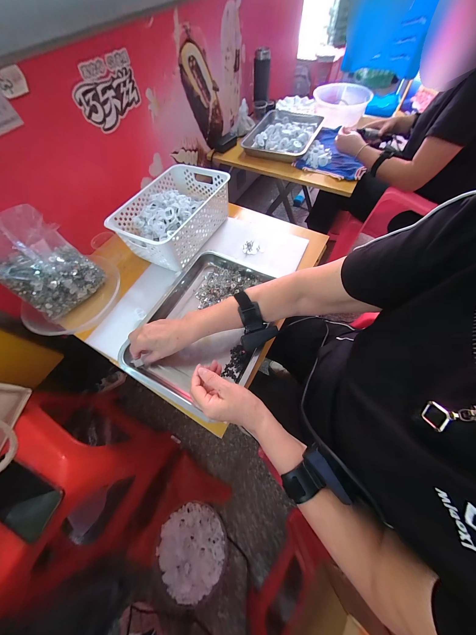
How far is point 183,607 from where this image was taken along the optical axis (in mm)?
660

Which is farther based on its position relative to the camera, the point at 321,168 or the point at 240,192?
the point at 240,192

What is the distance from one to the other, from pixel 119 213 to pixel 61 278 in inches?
8.73

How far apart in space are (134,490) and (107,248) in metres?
0.763

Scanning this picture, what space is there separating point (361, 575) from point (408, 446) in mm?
181

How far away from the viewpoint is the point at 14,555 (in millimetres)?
381

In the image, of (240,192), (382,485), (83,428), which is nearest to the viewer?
(382,485)

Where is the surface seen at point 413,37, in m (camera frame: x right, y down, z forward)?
(0.726, -1.154, 0.840)

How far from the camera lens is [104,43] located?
45.0 centimetres

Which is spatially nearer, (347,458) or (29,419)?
(347,458)

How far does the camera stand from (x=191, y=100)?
0.682m

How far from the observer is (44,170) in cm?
51.5

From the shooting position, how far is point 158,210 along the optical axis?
0.571 m

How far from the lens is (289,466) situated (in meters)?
0.289

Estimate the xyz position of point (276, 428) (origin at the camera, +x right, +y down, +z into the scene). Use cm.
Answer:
(6.1, 17.4, 32.1)

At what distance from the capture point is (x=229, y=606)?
68.1 cm

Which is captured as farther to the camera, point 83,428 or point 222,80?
point 83,428

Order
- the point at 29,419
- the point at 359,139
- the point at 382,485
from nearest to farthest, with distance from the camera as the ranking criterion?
1. the point at 382,485
2. the point at 29,419
3. the point at 359,139

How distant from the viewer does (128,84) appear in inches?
20.50

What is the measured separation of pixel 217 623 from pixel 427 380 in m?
1.101

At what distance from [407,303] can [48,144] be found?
0.793 m

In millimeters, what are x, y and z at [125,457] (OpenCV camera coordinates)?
(-329, 409, 593)

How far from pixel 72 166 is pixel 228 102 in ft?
2.081
